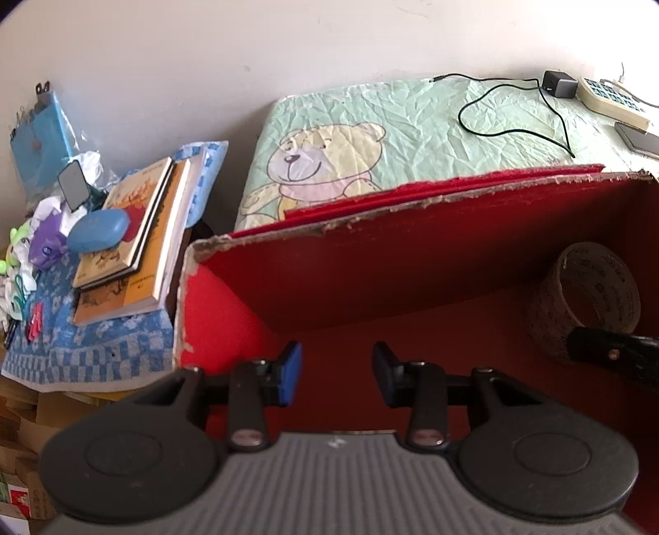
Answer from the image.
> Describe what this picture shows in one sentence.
A black gripper is over an open red box holding a roll of tape, with a bear-print sheet behind it and a cluttered surface with books to the left.
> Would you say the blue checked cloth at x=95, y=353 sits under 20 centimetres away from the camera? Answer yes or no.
no
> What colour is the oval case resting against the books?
The oval case is blue.
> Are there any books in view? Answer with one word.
Yes
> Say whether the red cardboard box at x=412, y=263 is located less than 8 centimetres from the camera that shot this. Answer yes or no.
no
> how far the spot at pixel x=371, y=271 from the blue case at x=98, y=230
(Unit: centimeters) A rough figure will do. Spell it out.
thirty-seven centimetres
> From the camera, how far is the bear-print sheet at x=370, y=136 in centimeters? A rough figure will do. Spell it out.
thirty-seven centimetres
